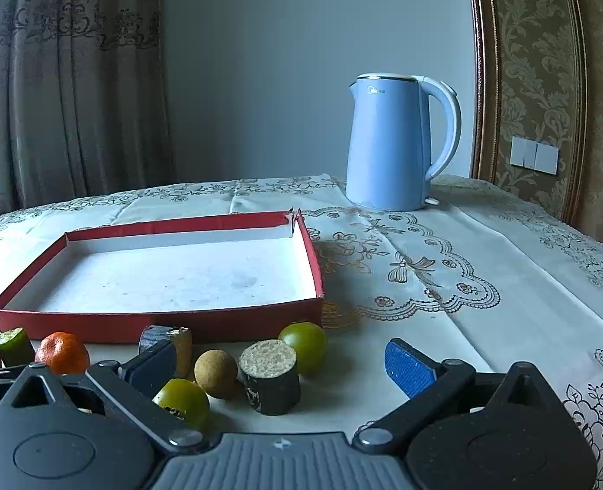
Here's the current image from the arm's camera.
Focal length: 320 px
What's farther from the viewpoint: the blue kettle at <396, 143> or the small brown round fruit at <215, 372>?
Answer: blue kettle
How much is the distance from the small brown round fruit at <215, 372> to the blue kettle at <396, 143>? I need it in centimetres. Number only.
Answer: 44.5
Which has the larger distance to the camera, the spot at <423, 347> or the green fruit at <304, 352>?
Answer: spot at <423, 347>
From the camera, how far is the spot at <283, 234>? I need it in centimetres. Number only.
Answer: 39.8
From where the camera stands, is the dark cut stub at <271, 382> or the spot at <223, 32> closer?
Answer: dark cut stub at <271, 382>
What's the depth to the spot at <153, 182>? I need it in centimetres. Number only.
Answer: 129.6
